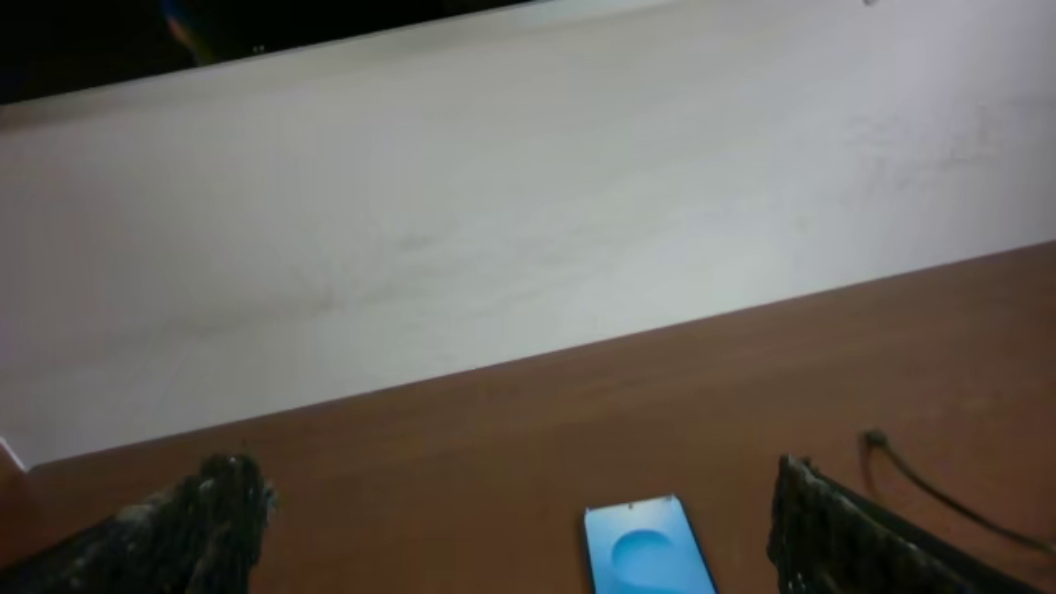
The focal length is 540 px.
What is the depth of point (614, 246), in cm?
63.0
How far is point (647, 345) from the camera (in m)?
0.64
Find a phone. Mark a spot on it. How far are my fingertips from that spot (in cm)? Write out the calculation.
Where the fingertips would meet: at (524, 487), depth ≈ 9.5 cm
Phone: at (647, 560), depth ≈ 36.1 cm
Forward = object depth - fingertip depth = 36.1 - 9.5 = 26.6 cm
Right of the fingertips ≈ 8.1 cm
Down from the fingertips ≈ 14.4 cm
Distance = sqrt(forward^2 + right^2 + down^2) = sqrt(26.6^2 + 8.1^2 + 14.4^2) = 31.3 cm
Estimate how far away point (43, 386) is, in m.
0.61
